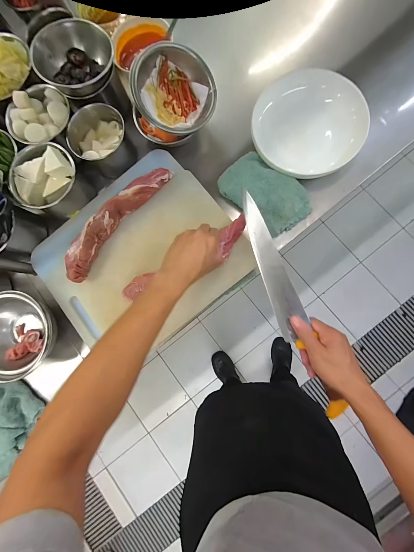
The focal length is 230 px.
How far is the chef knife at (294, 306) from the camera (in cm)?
40.7
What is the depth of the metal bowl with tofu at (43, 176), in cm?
47.3
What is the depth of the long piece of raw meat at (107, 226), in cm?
47.6
